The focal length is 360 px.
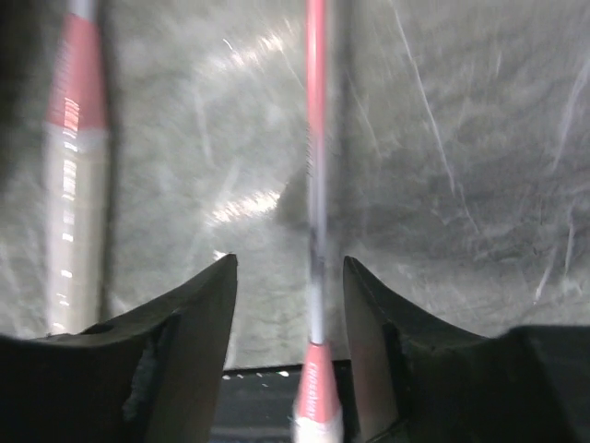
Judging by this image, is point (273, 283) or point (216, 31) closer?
point (216, 31)

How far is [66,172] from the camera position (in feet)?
0.542

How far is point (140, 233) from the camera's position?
0.197 meters

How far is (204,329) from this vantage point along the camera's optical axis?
0.099m

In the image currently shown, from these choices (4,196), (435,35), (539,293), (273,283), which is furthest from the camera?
(4,196)

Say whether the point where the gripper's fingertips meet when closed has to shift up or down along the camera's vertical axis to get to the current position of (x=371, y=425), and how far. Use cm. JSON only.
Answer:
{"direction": "down", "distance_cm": 3.1}

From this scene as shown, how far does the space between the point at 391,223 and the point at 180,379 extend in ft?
0.345

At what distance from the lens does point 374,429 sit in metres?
0.083

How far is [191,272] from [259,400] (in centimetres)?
9.3

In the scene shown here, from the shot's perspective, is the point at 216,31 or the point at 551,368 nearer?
the point at 551,368

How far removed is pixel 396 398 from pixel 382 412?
0.016 meters

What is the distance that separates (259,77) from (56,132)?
0.093 metres

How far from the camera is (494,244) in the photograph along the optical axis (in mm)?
147

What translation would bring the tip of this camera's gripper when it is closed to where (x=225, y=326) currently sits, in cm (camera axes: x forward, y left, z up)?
(-2.4, 2.1, -1.8)

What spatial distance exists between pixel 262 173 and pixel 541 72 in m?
0.111

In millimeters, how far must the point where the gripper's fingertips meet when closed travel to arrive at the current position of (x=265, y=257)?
34

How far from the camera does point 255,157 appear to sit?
16.0 centimetres

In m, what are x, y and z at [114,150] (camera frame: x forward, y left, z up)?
(0.180, 0.094, 0.034)

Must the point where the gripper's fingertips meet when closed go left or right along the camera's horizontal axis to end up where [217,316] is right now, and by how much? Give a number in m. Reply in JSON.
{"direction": "left", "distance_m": 0.021}

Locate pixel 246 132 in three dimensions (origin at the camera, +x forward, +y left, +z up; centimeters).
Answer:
(15.7, 2.4, 3.8)

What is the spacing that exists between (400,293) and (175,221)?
0.117m

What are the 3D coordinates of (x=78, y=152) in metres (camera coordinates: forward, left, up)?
(0.162, 0.101, 0.030)

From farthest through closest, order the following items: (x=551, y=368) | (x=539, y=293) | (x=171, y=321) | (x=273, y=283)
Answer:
1. (x=273, y=283)
2. (x=539, y=293)
3. (x=171, y=321)
4. (x=551, y=368)

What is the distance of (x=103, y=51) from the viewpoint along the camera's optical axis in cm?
16.0

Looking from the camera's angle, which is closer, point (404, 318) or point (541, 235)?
point (404, 318)

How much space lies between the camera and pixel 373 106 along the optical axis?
0.139m

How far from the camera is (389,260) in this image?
6.41 inches
